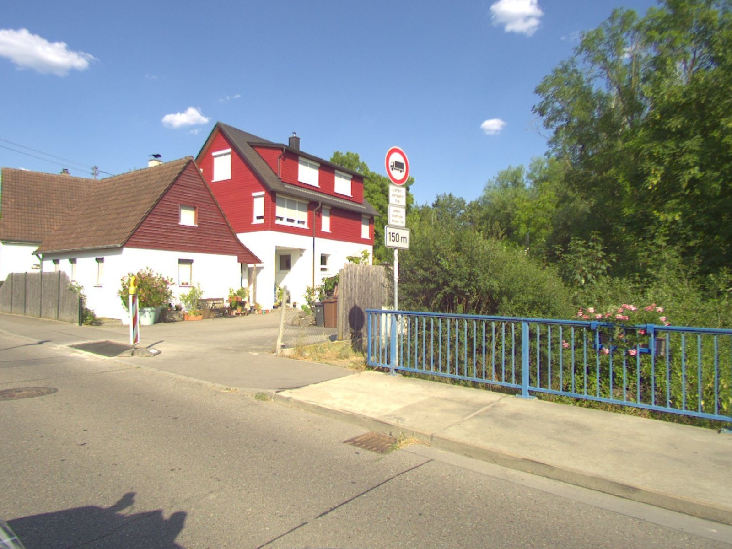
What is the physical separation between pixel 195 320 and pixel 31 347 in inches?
302

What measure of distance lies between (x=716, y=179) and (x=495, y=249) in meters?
7.52

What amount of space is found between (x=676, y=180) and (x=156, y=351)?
13.8m

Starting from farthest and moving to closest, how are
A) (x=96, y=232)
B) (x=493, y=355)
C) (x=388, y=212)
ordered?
(x=388, y=212) → (x=96, y=232) → (x=493, y=355)

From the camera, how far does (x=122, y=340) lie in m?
12.9

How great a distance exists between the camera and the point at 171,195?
751 inches

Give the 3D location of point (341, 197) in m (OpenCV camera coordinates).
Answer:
(-1.61, -4.92, 30.03)

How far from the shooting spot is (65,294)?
16.0 m

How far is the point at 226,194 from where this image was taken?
25598 millimetres

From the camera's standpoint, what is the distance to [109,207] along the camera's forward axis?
20.9m

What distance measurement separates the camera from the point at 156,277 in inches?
724

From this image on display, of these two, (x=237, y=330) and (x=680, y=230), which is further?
(x=237, y=330)

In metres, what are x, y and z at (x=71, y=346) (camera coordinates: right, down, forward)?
(-7.73, 1.82, 11.44)

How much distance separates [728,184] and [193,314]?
18.8 m

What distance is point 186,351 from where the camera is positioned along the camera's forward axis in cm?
1041

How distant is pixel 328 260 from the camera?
28618mm

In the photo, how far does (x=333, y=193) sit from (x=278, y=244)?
21.3 ft

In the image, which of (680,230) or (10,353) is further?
(680,230)

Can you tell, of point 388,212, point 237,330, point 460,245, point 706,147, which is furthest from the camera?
point 388,212

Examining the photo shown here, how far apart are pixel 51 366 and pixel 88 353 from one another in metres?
1.53

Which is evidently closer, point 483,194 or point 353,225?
point 353,225

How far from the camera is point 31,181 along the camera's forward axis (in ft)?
112

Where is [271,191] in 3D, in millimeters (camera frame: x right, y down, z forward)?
(-4957, -4257, 23565)
